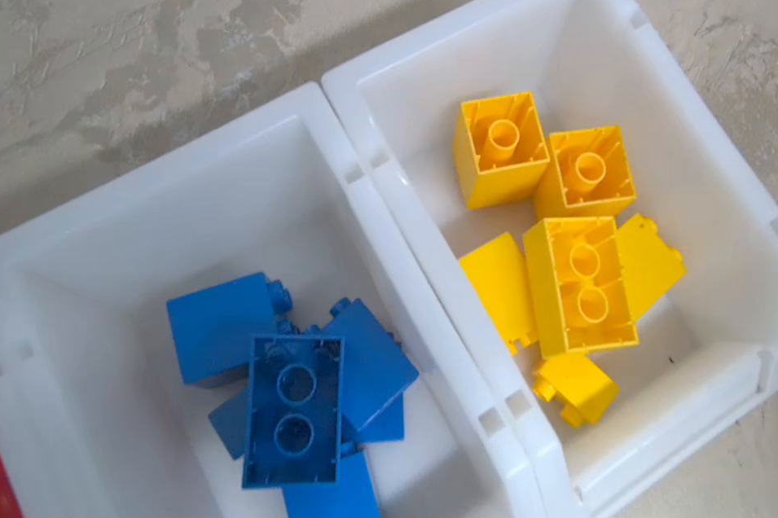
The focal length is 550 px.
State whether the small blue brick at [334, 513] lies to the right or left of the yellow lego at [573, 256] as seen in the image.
left
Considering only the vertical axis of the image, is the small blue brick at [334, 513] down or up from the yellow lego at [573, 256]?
down
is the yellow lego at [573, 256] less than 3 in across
yes
